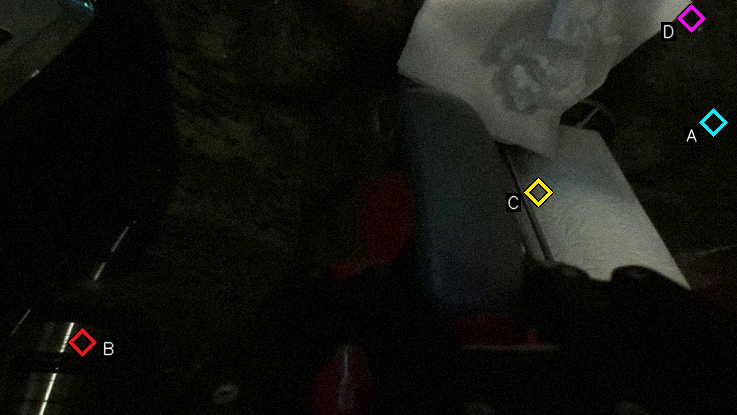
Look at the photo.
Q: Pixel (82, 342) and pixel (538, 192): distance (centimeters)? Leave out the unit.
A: 54.0
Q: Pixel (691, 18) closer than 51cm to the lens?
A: Yes.
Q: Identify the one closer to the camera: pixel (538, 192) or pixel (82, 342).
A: pixel (538, 192)
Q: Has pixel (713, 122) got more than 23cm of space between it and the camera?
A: Yes.
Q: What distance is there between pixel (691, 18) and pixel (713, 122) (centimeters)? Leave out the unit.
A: 11.4
